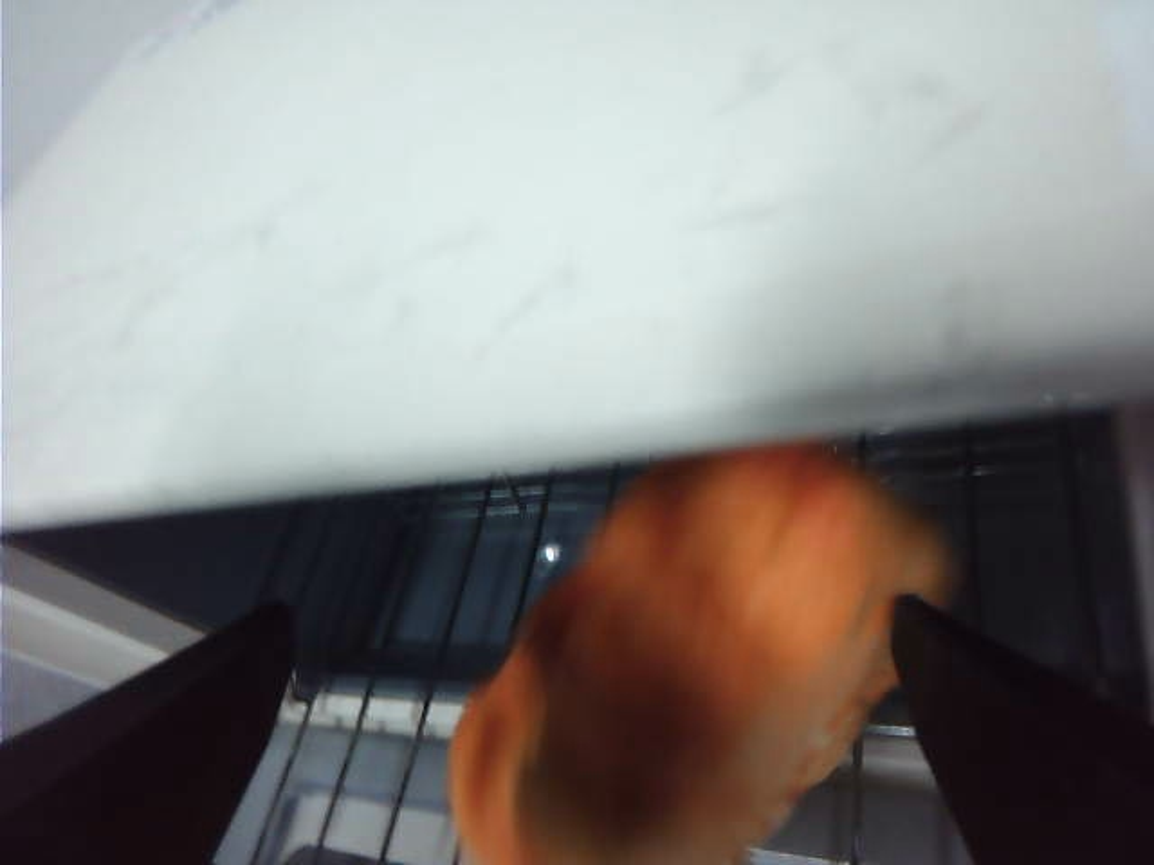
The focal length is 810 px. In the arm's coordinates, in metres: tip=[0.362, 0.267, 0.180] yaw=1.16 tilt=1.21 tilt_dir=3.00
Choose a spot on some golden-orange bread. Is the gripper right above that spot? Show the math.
Golden-orange bread: at (698, 674)
Where the gripper would land: (598, 625)
Offset right in the image ≈ 0.013 m
Offset up in the image ≈ -0.009 m
Image right, in the arm's axes = (cos(yaw), sin(yaw)) = (cos(1.16), sin(1.16)) = (0.399, 0.917)
Image up, in the arm's axes = (-sin(yaw), cos(yaw)) = (-0.917, 0.399)
Move = offset right × image right + offset up × image up = 0.013 × (0.399, 0.917) + (-0.009) × (-0.917, 0.399) = (0.013, 0.008) m
New position = tip + move = (0.362, 0.267) + (0.013, 0.008) = (0.375, 0.275) m
Distance to move = √(0.013² + 0.008²) = 0.015 m
Lined up (within 0.02 m)? 0.015 < 0.02, so yes
